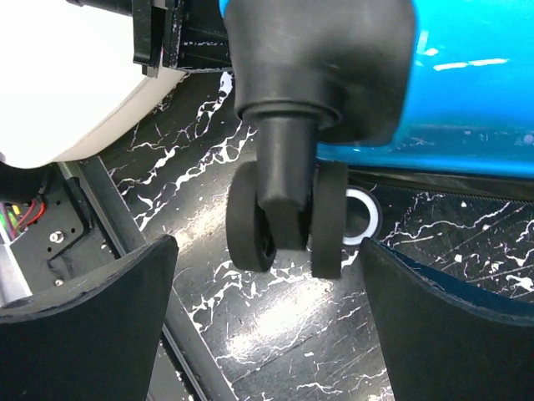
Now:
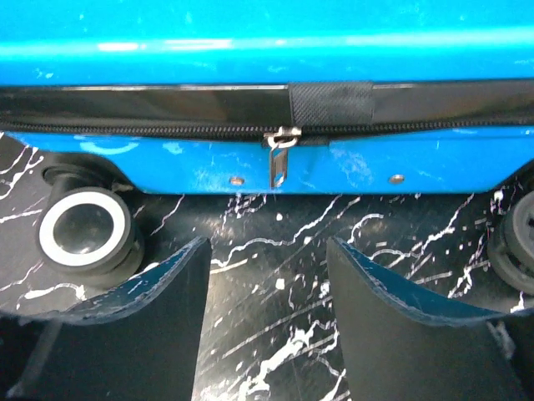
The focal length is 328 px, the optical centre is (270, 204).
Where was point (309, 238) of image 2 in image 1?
[488, 226]
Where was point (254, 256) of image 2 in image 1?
[440, 234]
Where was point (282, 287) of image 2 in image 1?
[460, 261]
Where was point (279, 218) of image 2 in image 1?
[463, 205]
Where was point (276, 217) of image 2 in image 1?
[461, 204]
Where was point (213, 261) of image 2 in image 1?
[405, 233]
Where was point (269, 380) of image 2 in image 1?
hidden
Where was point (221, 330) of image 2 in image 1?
hidden
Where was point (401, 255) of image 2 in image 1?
out of view
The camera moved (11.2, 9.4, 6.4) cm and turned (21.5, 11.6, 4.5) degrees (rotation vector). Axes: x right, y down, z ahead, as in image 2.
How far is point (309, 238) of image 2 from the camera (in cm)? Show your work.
Match in image 1: (488, 226)
Lens distortion: small
Corrected for the turn = (488, 226) rotated by (-21.5, -11.6, -4.5) degrees = (422, 334)
Shift in x = 422 - 309 = 113 px
Pixels from centre = 422 - 270 = 152 px
Depth = (focal length * move right - pixels from centre * move ahead) / shift = (328 * 11.2 - 152 * 6.4) / 113 = (3673.6 - 972.8) / 113 = 2700.8 / 113 = 23.9 cm
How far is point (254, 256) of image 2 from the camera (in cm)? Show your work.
Match in image 1: (440, 234)
Lens distortion: small
Corrected for the turn = (440, 234) rotated by (-21.5, -11.6, -4.5) degrees = (381, 349)
Shift in x = 381 - 254 = 127 px
Pixels from centre = 381 - 270 = 111 px
Depth = (focal length * move right - pixels from centre * move ahead) / shift = (328 * 11.2 - 111 * 6.4) / 127 = (3673.6 - 710.4) / 127 = 2963.2 / 127 = 23.3 cm
